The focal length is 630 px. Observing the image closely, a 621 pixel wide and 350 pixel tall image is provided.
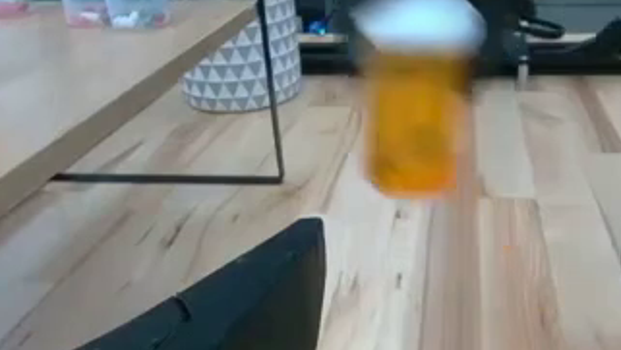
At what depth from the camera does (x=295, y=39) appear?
0.688 meters

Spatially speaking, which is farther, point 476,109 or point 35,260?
point 476,109

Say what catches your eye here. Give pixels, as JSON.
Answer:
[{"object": "white cap", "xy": [420, 18]}]

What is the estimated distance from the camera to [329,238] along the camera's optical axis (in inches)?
17.18

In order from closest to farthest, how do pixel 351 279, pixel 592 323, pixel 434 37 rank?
pixel 434 37, pixel 592 323, pixel 351 279

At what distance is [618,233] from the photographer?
0.403m

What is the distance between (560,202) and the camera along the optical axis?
44.7 centimetres

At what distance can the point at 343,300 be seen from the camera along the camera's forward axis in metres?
0.376

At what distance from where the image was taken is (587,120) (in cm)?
57.3

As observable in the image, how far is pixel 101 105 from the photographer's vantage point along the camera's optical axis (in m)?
0.277

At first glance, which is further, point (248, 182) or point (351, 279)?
point (248, 182)

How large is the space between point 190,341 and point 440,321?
0.984 feet

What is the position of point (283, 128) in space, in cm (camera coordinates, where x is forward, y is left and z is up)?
(61.7, 2.3, 4.5)

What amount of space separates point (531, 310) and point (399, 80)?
0.760 ft

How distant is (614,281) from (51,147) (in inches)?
12.10

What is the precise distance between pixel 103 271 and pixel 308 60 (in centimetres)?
40.8

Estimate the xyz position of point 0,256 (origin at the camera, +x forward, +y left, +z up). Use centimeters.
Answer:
(46.1, 20.3, -5.3)

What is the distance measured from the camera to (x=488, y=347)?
1.070 ft
